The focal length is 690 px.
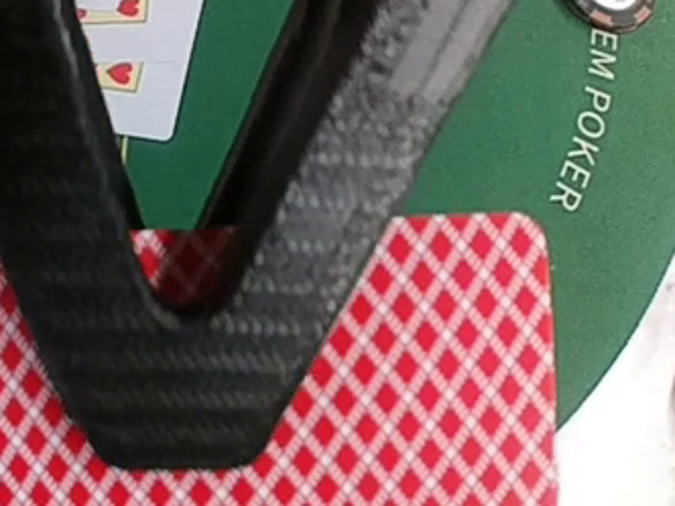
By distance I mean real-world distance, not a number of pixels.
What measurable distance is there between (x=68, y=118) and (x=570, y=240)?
214 millimetres

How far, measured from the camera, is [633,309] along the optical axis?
234mm

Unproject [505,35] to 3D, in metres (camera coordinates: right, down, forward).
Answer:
(0.061, -0.078, 0.235)

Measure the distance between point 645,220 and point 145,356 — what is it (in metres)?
0.225

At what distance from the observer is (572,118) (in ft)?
0.773

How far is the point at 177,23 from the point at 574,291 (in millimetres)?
168

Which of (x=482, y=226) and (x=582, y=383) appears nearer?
(x=482, y=226)

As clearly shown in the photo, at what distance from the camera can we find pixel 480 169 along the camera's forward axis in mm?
233

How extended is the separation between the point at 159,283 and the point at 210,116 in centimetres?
18.4

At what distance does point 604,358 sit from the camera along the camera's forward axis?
0.232 meters

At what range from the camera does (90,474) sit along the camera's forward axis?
56 mm

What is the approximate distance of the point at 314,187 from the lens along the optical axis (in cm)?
5.1

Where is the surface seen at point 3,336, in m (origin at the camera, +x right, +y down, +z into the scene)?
(-0.030, 0.007, 0.056)

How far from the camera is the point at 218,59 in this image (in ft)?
0.756

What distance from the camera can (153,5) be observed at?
0.230m

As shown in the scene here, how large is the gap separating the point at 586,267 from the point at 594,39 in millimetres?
84

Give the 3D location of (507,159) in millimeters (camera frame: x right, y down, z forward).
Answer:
(59, -33, 234)

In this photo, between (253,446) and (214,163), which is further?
(214,163)

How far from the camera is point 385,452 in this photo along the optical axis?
2.34 inches

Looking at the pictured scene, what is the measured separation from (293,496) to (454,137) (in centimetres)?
19.0

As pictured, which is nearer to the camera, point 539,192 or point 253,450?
point 253,450
